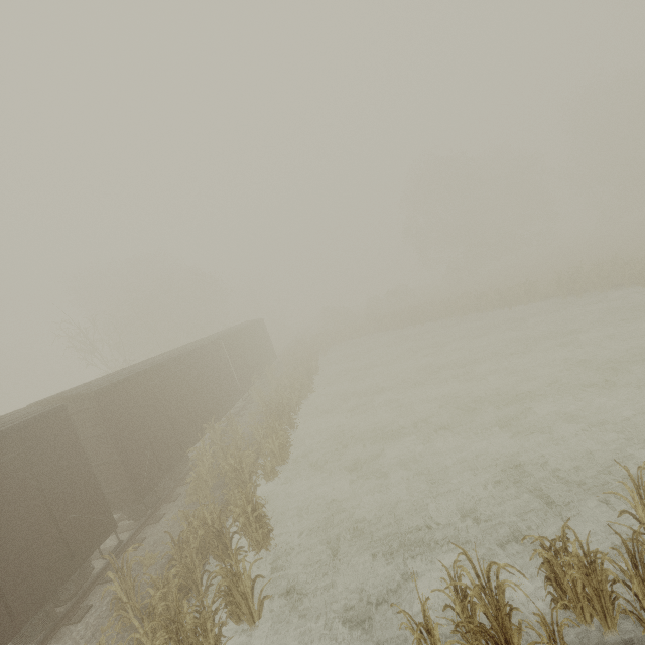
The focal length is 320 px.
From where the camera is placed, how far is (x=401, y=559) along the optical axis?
24.1 ft

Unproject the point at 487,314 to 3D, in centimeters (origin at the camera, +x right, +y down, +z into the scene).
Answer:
(1297, -59, 2538)

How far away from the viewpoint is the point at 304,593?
24.1 ft

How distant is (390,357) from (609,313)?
1261 centimetres

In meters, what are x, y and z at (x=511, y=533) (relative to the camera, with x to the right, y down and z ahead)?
(4.11, 4.60, 7.02)

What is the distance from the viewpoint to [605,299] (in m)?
19.3

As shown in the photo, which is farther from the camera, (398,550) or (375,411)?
(375,411)

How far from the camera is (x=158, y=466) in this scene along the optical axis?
10.9m

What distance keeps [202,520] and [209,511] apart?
0.71 metres

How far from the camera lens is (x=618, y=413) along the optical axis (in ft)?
32.1

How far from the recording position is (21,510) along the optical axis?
6824mm

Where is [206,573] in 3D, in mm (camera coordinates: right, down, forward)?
(-3153, 6810, 8734)

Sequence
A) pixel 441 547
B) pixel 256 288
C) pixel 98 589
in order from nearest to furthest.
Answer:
pixel 441 547 < pixel 98 589 < pixel 256 288

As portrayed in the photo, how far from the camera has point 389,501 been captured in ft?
30.9

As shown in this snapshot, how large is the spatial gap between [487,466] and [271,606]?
6.75m

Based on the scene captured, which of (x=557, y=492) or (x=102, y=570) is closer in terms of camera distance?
(x=557, y=492)

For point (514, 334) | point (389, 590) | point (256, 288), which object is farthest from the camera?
point (256, 288)

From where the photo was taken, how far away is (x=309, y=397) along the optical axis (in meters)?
21.2

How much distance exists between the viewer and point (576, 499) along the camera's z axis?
730 cm

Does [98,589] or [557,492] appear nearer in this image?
[557,492]

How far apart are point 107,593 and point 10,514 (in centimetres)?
335
